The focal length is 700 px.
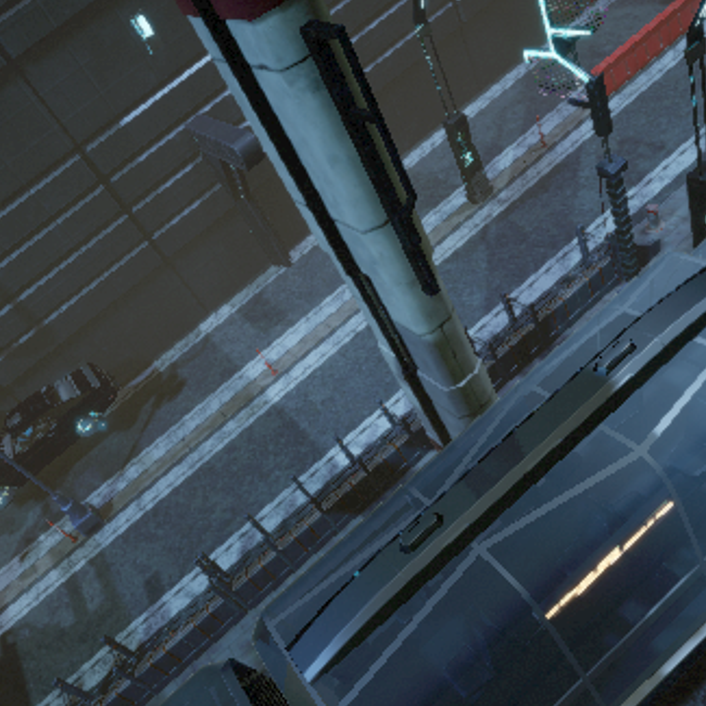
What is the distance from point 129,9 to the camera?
18.9 metres

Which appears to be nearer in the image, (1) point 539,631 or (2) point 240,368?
(1) point 539,631

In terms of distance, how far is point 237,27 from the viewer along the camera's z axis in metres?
7.64

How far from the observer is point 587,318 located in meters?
15.4

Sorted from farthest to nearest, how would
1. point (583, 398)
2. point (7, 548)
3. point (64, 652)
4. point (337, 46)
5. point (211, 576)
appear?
point (7, 548) → point (64, 652) → point (211, 576) → point (337, 46) → point (583, 398)

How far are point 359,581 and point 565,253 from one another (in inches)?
496

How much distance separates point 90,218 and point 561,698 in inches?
682

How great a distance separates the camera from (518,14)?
24822mm

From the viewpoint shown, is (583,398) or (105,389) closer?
(583,398)

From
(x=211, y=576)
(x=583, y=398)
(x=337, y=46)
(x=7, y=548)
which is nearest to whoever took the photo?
(x=583, y=398)

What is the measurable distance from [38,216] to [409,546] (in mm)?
16202

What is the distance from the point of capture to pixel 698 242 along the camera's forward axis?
14.1 meters

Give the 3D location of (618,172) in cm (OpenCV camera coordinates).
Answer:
(469, -307, 1270)

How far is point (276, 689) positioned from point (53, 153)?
51.9ft

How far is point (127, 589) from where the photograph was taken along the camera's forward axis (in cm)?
1565

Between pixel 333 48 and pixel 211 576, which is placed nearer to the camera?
pixel 333 48

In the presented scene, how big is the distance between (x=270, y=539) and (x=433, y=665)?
694cm

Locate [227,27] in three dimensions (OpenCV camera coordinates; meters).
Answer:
(-1.31, -3.34, 7.89)

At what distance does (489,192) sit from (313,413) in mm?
8349

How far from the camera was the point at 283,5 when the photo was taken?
714cm

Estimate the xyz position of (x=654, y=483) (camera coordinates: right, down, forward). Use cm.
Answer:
(374, 165, 836)

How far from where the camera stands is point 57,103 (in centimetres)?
1876

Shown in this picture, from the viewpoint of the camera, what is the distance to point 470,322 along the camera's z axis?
1700cm
